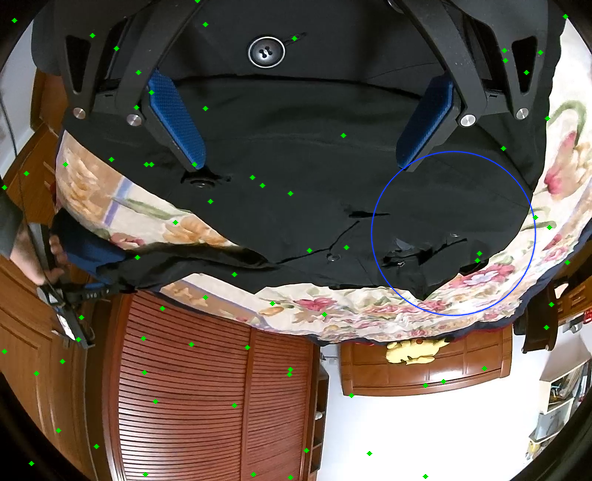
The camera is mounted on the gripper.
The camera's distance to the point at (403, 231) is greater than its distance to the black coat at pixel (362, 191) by 8 cm.
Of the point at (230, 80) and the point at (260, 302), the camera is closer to the point at (230, 80).
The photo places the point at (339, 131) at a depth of 15 cm.
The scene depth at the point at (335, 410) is 150 cm.
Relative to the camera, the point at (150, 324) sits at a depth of 68 cm.
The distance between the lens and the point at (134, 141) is 17 cm.
